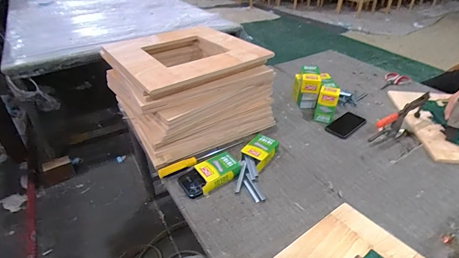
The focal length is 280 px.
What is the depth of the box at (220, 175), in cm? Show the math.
Edges: (201, 187), (241, 168)
True span parallel to the image plane ~ 12.3 cm
Span in the image = sqrt((241 - 201)**2 + (187 - 168)**2) = 44 px
Depth = focal length * true span / span in the image = 280 * 12.3 / 44 = 78.3 cm
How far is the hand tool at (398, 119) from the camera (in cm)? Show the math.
Edges: (368, 141), (429, 92)
True span parallel to the image plane ~ 26.4 cm
Span in the image = sqrt((429 - 368)**2 + (141 - 92)**2) = 78 px
Depth = focal length * true span / span in the image = 280 * 26.4 / 78 = 94.8 cm
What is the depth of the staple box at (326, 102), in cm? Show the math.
Edges: (331, 86), (322, 122)
True span parallel to the image plane ~ 13.5 cm
Span in the image = sqrt((331 - 322)**2 + (122 - 86)**2) = 37 px
Depth = focal length * true span / span in the image = 280 * 13.5 / 37 = 102.2 cm
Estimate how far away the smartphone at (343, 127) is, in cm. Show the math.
Edges: (324, 129), (366, 120)
True span parallel to the image plane ~ 14.9 cm
Span in the image = sqrt((366 - 324)**2 + (129 - 120)**2) = 43 px
Depth = focal length * true span / span in the image = 280 * 14.9 / 43 = 97.0 cm
